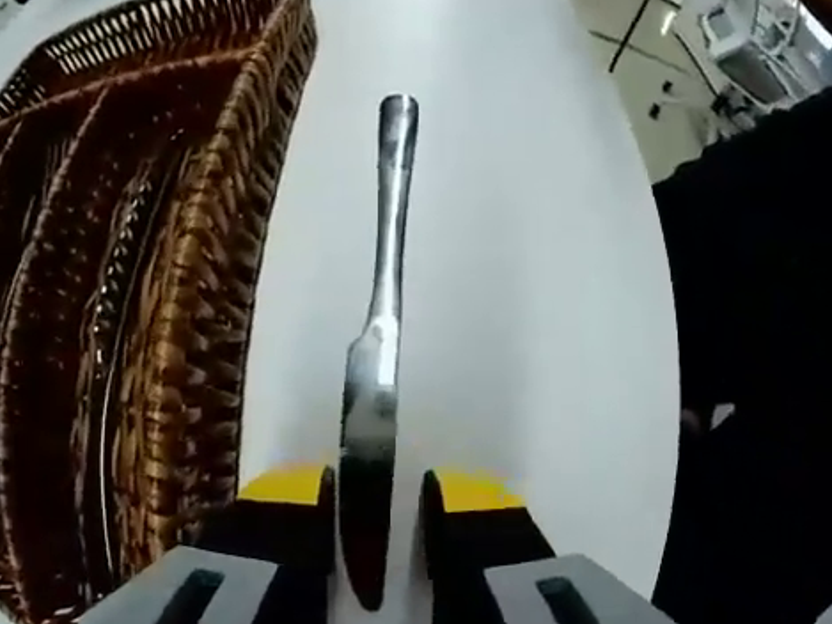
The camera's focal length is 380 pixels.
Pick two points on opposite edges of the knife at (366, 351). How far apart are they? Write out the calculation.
Physical size: about 1.7 cm
Edge pixels: (350, 350), (397, 353)
Size in the image = sqrt((397 - 350)^2 + (353 - 350)^2) = 47 px
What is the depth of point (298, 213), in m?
0.153
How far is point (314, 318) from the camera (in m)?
0.139
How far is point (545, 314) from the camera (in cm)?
13.9
